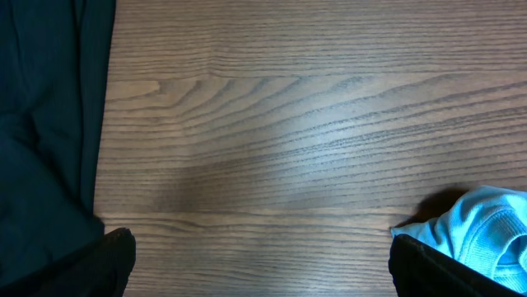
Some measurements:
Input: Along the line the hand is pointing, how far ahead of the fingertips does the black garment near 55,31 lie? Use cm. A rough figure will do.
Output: 19
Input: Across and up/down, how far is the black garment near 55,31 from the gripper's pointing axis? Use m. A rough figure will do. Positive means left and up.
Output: (0.19, 0.06)
